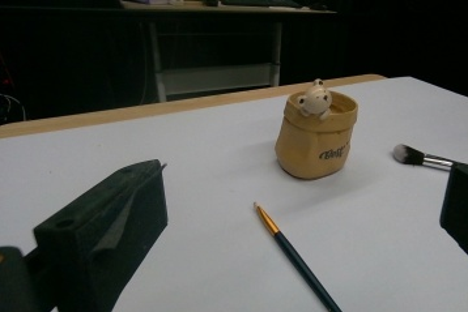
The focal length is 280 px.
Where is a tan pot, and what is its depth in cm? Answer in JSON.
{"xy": [313, 142], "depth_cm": 28.5}
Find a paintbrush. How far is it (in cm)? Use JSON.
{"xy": [411, 157], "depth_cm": 34.6}
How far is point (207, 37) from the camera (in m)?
1.664
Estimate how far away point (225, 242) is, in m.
0.231
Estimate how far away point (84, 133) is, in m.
0.363
